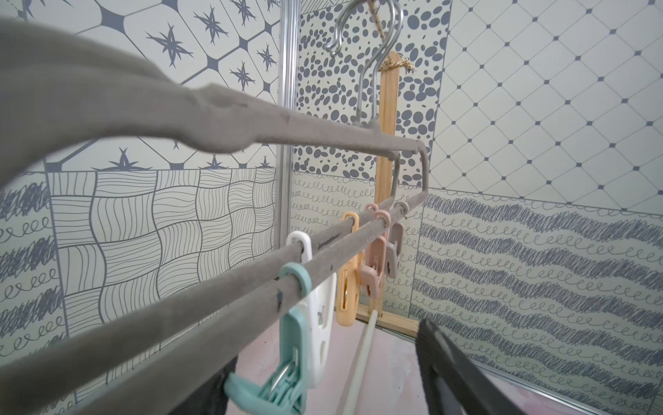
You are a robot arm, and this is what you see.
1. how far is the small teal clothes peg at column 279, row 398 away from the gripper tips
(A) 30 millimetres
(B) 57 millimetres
A
